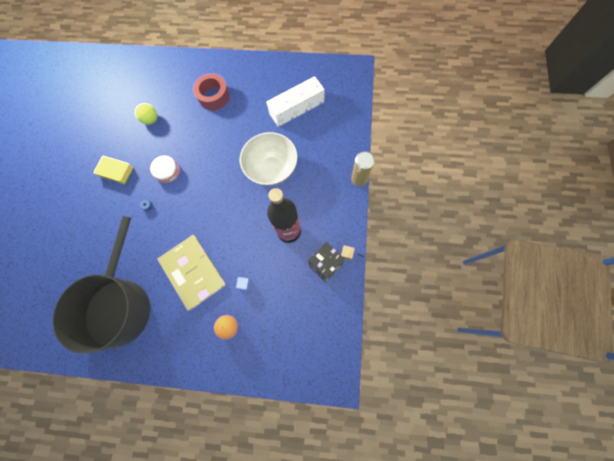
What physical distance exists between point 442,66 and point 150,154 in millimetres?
2042

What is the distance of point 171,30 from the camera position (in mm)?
2342

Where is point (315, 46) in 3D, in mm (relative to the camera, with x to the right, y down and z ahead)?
(64, -1334, 2246)

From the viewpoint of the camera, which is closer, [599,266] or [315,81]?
[315,81]

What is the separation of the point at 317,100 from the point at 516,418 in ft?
5.95

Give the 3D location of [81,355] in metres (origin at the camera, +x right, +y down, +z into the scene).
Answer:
(-0.648, 0.359, 0.891)

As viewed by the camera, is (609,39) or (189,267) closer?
(189,267)

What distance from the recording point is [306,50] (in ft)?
7.35

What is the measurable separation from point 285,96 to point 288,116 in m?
0.06

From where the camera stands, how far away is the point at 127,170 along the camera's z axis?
1.02m

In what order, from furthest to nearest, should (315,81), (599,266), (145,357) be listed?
1. (599,266)
2. (315,81)
3. (145,357)

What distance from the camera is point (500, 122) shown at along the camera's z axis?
202.1cm

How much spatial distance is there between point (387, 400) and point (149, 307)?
131.2 cm

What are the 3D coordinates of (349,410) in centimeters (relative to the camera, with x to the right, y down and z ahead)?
(22.2, 93.9, 161.5)

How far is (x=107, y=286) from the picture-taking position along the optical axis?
0.94 meters

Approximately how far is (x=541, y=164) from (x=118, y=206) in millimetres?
2300

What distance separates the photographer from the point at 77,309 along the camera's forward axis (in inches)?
34.79

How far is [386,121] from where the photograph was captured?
2.06 meters

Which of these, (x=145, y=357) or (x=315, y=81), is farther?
(x=315, y=81)

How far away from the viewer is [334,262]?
31.66 inches

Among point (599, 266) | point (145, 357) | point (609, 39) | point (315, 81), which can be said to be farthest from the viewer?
point (609, 39)

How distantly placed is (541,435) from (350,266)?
4.997ft

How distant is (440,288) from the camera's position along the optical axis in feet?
5.77
